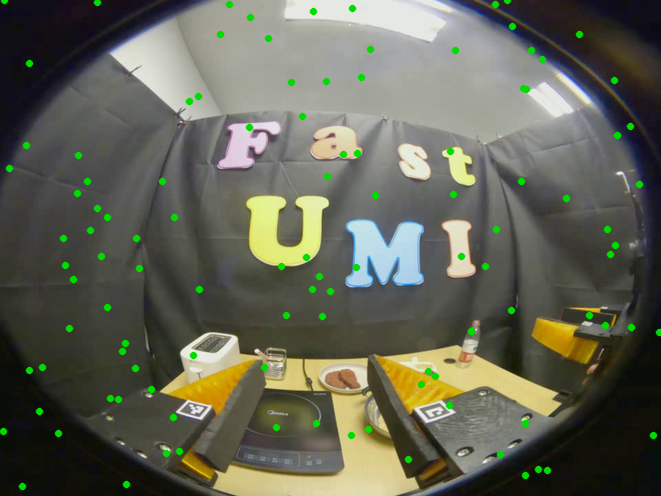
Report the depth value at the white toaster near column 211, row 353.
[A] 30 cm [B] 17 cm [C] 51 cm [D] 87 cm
C
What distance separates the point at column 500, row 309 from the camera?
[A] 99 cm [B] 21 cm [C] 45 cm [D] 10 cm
A
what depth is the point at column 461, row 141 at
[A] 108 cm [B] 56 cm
A
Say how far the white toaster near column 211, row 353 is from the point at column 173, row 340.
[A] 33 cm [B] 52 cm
B
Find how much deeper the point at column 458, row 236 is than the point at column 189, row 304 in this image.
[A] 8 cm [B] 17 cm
B
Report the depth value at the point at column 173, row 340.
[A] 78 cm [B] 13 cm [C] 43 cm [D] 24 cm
A
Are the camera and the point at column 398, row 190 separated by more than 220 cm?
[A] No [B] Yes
A
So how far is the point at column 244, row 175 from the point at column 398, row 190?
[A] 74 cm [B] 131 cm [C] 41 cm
A
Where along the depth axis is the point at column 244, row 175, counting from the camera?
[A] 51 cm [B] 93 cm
B
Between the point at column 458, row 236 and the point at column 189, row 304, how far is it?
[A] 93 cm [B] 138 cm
B
